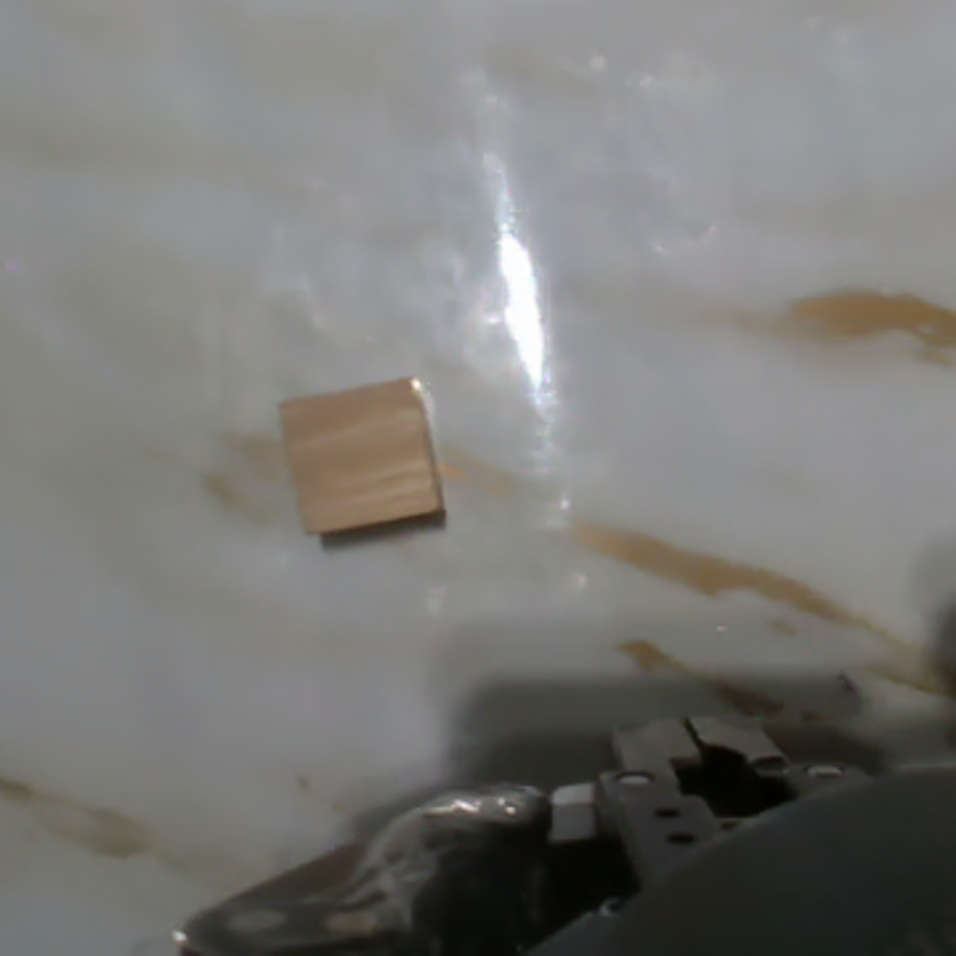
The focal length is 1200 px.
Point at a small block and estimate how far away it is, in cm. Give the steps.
Pixel: (359, 439)
Edges: (292, 470), (430, 445)
Size in pixels = √((430 - 292)² + (470 - 445)²) = 140 px
Physical size ≈ 3.0 cm
Distance = focal length × physical size / size in pixels = 1200 × 3.0 / 140 = 25.7 cm
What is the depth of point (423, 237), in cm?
28.6
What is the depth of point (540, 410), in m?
0.29
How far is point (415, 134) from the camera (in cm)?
28.6
